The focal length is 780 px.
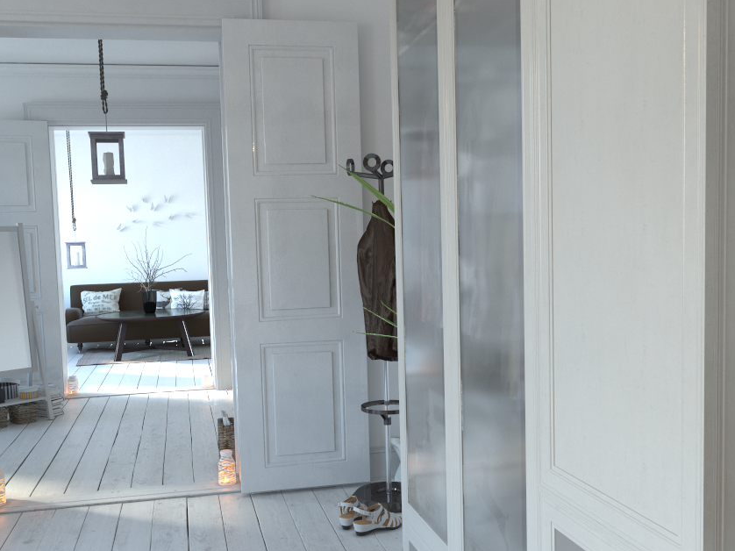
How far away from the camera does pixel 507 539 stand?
11.2 feet

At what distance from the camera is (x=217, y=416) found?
574 centimetres

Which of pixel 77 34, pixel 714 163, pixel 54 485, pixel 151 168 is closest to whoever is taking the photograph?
pixel 714 163

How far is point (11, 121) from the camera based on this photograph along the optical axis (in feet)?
20.6

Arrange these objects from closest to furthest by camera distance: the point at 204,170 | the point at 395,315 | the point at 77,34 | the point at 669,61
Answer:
the point at 669,61 < the point at 395,315 < the point at 77,34 < the point at 204,170

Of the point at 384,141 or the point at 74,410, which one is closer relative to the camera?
the point at 384,141

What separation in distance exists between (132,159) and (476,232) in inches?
299

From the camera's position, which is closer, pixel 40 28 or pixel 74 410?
pixel 40 28

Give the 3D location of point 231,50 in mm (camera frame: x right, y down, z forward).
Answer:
(-657, -1081, 3764)

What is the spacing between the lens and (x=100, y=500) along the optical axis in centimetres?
381

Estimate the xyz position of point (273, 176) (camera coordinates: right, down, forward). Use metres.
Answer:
(-0.46, -0.48, 3.83)

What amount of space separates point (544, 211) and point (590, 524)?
55 centimetres

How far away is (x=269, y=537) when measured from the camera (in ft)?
10.8

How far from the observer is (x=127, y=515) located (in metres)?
3.61

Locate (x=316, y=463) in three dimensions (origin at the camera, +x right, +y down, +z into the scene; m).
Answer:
(-0.26, 0.96, 3.93)

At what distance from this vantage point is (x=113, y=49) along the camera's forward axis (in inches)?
237

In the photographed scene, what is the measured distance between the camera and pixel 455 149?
73.4 inches

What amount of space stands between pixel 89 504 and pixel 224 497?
0.66 metres

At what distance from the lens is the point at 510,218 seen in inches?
147

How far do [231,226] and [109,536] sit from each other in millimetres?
1531

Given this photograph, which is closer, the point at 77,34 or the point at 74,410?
the point at 77,34

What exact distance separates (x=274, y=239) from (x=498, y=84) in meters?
1.39

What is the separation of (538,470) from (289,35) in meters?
2.90
